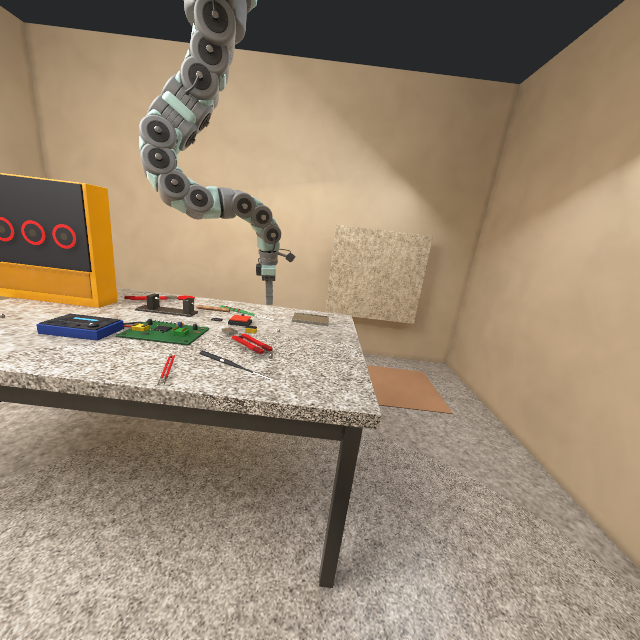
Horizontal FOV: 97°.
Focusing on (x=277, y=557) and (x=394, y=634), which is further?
(x=277, y=557)

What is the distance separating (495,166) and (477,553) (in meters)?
2.902

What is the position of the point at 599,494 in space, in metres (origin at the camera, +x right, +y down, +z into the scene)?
(1.360, 0.849, 1.372)

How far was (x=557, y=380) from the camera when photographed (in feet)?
5.518

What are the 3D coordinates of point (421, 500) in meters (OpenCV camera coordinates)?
(0.498, 0.886, 1.386)

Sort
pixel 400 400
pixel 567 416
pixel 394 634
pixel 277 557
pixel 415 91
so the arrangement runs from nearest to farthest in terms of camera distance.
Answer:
pixel 394 634 → pixel 277 557 → pixel 567 416 → pixel 400 400 → pixel 415 91

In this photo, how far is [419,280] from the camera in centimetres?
270.8

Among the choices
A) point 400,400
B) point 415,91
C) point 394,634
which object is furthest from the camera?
point 415,91

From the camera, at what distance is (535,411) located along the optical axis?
5.960 feet

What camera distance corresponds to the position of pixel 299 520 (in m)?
1.217

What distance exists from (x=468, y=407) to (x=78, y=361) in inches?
97.30

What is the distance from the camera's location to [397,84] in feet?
7.912

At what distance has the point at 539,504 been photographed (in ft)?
4.739

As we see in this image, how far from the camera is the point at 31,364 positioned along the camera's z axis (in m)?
0.832

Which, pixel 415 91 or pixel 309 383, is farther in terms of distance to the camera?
pixel 415 91

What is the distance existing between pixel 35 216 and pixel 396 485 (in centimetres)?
212.8

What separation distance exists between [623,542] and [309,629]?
142.5cm

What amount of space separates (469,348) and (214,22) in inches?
109.74

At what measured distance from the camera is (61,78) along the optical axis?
246.6 cm

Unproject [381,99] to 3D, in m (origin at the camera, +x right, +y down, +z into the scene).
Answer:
(0.533, -1.911, 2.445)

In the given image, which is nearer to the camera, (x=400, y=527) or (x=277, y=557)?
(x=277, y=557)

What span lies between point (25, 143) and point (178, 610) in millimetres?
3638

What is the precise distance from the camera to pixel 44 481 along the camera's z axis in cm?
125.3
